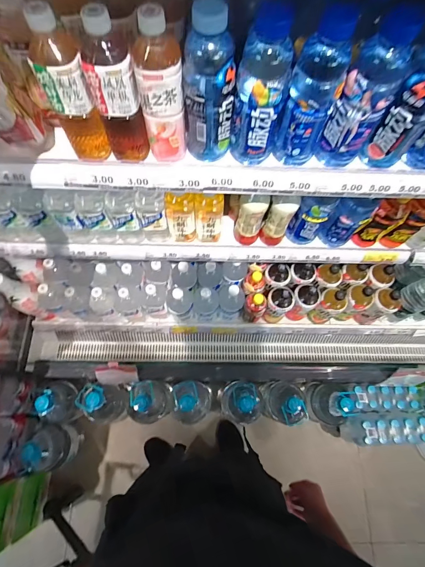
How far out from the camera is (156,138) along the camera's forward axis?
474 millimetres

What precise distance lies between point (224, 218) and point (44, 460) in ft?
3.602

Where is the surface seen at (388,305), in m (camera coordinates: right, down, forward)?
(0.582, 0.074, 1.026)

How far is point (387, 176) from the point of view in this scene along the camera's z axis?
0.525 m

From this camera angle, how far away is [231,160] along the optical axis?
0.530 m

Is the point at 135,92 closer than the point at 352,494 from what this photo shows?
Yes

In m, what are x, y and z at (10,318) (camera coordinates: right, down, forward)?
(-0.692, 0.119, 1.063)

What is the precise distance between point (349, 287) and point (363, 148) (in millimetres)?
645

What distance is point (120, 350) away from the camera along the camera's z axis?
1.206m

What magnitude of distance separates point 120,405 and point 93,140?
1094 mm

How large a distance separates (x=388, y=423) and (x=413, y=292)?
58.4 cm

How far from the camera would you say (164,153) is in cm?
50.1

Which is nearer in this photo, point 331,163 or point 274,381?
point 331,163

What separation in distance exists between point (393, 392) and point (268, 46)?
1364 mm

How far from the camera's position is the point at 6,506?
106.5 centimetres

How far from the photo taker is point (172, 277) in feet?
3.430

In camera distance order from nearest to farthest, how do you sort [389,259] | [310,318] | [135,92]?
[135,92]
[389,259]
[310,318]

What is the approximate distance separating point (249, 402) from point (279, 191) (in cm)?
86.3

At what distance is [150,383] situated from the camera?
1199 mm

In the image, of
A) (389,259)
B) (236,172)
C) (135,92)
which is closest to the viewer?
(135,92)

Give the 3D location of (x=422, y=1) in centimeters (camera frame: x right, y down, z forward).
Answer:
(22.9, -30.7, 33.9)

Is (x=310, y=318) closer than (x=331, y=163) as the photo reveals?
No

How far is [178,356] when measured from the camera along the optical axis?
121.9cm
